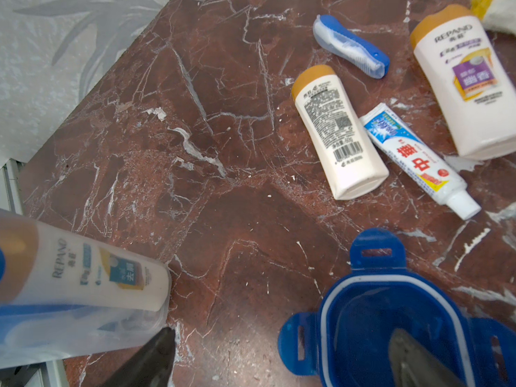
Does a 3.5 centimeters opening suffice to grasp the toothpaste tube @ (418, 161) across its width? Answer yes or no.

Yes.

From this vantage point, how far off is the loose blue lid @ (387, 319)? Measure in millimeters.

141 millimeters.

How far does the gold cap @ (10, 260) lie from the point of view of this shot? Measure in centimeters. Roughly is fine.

11 centimeters.

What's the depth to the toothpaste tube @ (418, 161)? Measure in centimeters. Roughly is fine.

15 centimeters.

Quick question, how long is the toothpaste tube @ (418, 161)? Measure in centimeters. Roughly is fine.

10 centimeters.

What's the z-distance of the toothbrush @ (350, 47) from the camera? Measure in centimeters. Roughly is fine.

22 centimeters.

